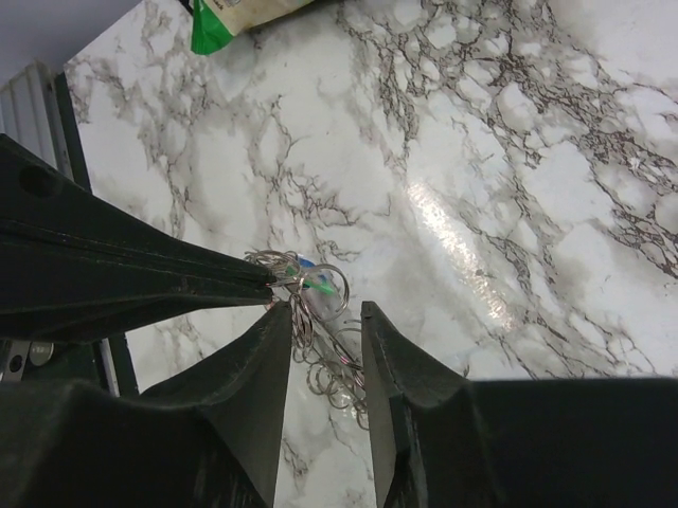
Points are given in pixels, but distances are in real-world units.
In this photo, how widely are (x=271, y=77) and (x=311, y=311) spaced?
223mm

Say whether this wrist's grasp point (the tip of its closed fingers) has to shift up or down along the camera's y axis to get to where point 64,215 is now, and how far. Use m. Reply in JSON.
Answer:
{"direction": "up", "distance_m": 0.031}

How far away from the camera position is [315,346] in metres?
0.299

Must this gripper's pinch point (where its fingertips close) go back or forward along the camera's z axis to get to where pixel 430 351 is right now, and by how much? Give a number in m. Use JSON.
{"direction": "forward", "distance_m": 0.122}

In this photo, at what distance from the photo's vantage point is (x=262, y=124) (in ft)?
1.216

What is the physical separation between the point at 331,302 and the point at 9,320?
20.3 centimetres

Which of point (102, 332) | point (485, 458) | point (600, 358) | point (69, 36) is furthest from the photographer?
point (69, 36)

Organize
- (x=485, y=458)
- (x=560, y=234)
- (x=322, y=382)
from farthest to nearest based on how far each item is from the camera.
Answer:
(x=322, y=382) > (x=560, y=234) > (x=485, y=458)

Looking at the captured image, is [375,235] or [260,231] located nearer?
[375,235]

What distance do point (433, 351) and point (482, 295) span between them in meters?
0.048

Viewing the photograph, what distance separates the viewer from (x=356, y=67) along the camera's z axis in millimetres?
351

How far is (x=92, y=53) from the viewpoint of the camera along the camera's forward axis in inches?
19.37

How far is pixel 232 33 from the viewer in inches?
14.14

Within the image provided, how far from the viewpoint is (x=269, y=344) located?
0.102 meters

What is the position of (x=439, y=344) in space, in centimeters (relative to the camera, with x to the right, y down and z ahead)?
(6.3, 5.7, 27.0)

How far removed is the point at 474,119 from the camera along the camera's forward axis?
302 millimetres

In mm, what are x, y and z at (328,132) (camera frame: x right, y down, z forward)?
(-11, -102, 343)

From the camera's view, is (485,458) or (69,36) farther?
(69,36)

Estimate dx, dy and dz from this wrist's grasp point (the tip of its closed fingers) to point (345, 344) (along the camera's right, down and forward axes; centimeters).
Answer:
(0.9, 4.2, 14.3)

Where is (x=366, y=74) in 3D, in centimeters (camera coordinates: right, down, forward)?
(2.0, -15.1, 34.5)

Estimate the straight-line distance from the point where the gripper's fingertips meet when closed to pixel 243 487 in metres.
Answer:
0.081

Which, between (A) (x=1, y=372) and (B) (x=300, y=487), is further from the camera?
(A) (x=1, y=372)

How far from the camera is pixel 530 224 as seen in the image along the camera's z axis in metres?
0.270

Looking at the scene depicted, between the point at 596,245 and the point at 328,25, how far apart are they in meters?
0.289

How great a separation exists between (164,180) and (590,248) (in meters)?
0.358

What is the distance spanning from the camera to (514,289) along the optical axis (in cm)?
26.3

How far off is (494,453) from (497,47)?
1.133 ft
